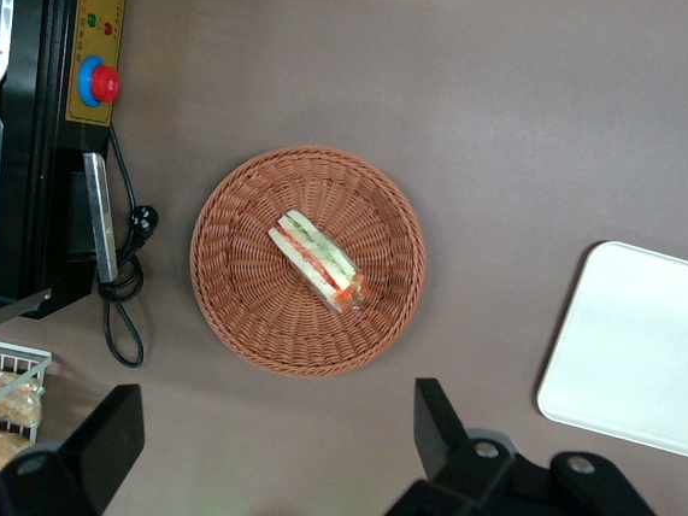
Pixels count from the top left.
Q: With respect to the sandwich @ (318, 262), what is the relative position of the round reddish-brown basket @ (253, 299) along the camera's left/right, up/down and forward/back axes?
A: left by 89 millimetres; down by 53 millimetres; forward by 52 millimetres
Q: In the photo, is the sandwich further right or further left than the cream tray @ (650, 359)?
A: left
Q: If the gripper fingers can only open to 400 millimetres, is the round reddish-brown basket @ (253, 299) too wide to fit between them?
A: no
